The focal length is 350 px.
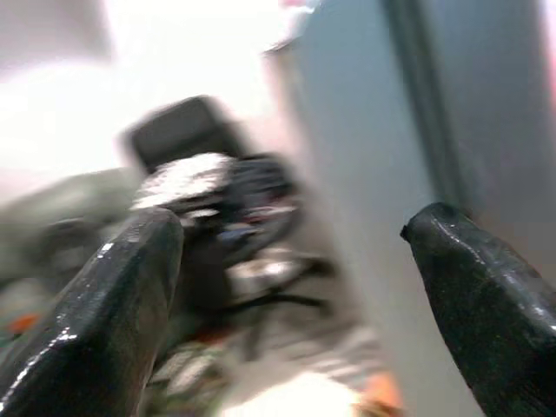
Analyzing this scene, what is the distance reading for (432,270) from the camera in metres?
0.085

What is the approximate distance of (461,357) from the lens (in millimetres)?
75

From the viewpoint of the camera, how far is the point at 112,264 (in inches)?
2.61

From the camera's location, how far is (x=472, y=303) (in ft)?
0.230

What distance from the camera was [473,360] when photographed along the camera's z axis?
0.234 ft

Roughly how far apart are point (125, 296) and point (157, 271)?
13 mm

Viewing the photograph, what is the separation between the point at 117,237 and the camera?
77 mm

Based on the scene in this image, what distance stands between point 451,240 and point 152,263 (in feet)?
0.210

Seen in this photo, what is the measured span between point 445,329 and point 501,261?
2.4 centimetres

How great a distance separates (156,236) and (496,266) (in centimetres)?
6.9

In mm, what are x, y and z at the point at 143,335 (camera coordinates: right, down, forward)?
(-27, 26, 70)

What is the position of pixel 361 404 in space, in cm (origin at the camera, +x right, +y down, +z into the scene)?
(20.8, 49.3, 86.4)

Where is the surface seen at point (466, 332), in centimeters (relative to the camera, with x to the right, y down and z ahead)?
(3.9, 2.7, 7.3)

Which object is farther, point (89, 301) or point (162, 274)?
point (162, 274)

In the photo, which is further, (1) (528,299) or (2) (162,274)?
(2) (162,274)

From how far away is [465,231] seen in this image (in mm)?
76

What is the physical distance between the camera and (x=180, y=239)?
0.095 metres

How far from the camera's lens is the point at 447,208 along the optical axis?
0.285ft
